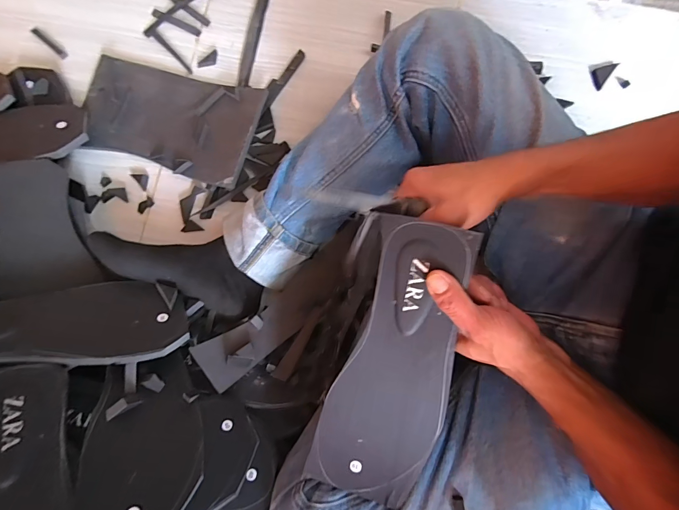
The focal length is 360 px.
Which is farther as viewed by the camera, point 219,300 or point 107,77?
point 107,77

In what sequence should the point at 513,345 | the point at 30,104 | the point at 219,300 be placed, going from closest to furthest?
the point at 513,345, the point at 219,300, the point at 30,104

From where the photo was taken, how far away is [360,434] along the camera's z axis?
0.33m

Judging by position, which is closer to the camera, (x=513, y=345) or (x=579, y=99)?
(x=513, y=345)

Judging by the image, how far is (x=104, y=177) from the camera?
1.713 ft

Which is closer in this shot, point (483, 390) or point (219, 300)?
point (483, 390)

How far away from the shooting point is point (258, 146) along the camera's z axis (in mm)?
530

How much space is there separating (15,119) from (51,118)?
0.04 m

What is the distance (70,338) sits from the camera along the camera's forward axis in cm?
37.1

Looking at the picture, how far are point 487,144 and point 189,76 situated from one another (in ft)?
1.48

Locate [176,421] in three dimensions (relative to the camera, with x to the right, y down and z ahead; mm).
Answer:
(-167, 171, 372)

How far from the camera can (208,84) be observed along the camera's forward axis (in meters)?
0.54

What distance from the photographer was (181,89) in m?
0.54

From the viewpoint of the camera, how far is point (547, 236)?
1.242 feet

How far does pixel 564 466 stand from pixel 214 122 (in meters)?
0.59

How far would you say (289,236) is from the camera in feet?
1.44

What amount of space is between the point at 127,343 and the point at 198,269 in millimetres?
108

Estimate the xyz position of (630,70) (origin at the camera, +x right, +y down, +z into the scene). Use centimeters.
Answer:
(45.5, -28.8, 56.6)

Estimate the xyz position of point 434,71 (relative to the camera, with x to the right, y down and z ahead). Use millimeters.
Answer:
(98, -189, 374)

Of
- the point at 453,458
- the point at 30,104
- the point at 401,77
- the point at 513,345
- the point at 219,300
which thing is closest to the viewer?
the point at 513,345

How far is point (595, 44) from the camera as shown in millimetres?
576

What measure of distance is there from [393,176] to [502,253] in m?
0.15

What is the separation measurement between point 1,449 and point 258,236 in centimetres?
29.1
